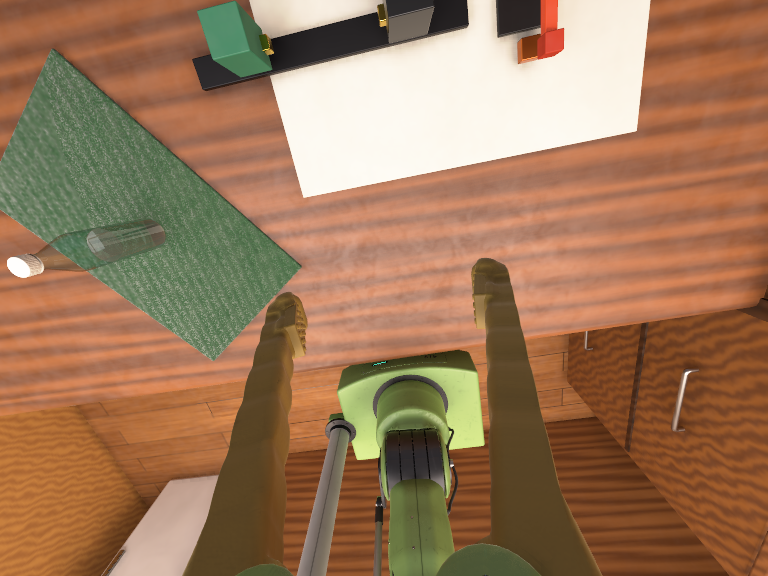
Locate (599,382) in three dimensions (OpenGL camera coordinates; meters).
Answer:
(1.037, -0.455, -1.427)

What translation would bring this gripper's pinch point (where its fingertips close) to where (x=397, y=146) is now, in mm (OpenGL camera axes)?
(26, 289, -425)

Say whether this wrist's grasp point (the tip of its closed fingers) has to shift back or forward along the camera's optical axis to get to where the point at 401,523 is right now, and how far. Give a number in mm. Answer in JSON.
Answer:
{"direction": "forward", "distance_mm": 329}

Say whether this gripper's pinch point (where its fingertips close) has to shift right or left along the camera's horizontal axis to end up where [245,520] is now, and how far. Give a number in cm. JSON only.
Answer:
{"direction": "left", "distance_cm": 2.9}

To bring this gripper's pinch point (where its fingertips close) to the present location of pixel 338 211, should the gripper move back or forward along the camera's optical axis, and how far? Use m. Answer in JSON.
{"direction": "forward", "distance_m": 0.479}

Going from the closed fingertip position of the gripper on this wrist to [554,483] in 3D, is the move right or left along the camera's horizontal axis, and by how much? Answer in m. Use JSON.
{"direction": "right", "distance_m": 0.030}

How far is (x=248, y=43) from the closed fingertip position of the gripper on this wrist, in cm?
49.2

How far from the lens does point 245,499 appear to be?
0.206 ft

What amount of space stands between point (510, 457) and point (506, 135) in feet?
2.17

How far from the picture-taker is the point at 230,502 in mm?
63

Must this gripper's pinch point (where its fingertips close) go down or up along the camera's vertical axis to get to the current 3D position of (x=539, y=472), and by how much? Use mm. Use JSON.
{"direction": "down", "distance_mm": 31}

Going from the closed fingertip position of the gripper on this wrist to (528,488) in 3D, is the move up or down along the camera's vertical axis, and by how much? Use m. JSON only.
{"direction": "down", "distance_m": 0.033}

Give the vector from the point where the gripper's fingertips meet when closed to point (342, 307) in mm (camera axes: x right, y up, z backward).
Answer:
(-105, -45, -564)

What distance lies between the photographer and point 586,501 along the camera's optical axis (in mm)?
1434

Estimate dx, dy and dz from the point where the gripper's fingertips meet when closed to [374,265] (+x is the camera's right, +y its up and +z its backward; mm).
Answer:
(-24, 57, -522)

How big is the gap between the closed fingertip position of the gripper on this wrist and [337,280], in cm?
55.0

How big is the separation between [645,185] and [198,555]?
84.9 centimetres

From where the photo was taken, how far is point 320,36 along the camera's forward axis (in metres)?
0.53

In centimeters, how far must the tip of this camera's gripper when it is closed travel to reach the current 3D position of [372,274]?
53.2

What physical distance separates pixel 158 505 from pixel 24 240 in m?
2.11
